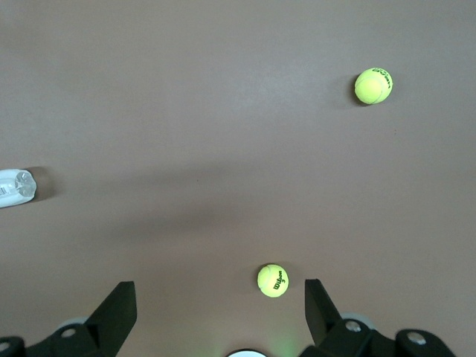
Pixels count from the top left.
how wide would u say the tennis ball @ (374, 83) is
Reply in plain English.
Roughly 66 mm.

